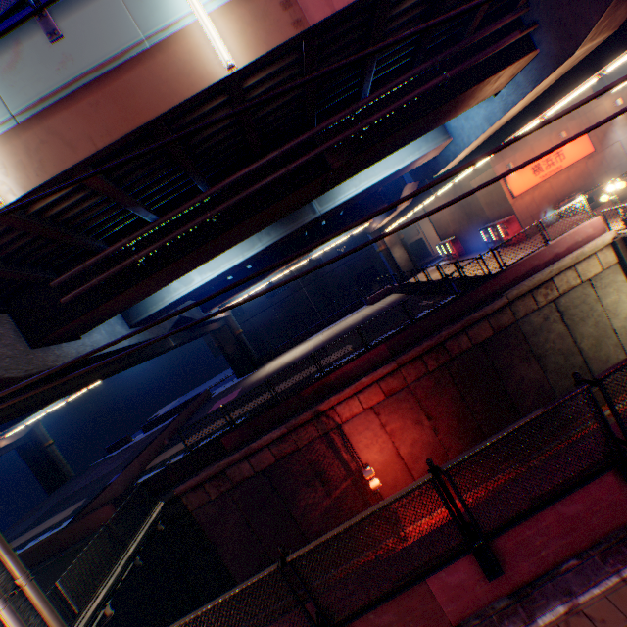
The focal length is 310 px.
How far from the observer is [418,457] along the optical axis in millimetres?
15289

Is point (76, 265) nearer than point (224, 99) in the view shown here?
No

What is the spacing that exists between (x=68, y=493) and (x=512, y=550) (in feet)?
122

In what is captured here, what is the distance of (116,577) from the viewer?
1115cm

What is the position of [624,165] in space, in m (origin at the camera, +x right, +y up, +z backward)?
(22.82, 10.89, -23.00)

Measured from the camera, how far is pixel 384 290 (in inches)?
1316

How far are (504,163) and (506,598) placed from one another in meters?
26.0

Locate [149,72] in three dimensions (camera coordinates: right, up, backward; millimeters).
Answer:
(-3057, 4480, -5840)

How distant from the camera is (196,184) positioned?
365 inches

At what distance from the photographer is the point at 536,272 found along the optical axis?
15.1 m

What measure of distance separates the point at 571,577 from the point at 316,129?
34.7ft

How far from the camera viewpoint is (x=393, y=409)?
49.5ft

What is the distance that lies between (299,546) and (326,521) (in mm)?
1815

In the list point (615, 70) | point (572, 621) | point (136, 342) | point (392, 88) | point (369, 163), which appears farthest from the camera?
point (615, 70)

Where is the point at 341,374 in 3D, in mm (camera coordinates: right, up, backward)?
(1341, -2940, -15055)

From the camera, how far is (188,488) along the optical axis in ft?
48.4

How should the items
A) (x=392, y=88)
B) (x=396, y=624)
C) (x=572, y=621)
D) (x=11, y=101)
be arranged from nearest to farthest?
(x=572, y=621) < (x=396, y=624) < (x=11, y=101) < (x=392, y=88)

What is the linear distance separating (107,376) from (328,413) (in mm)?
10766

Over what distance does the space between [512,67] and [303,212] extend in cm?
885

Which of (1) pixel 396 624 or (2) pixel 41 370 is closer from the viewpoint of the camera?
(1) pixel 396 624

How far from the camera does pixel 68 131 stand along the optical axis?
230 inches

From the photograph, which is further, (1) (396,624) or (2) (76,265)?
(2) (76,265)

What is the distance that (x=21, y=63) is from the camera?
5711 mm
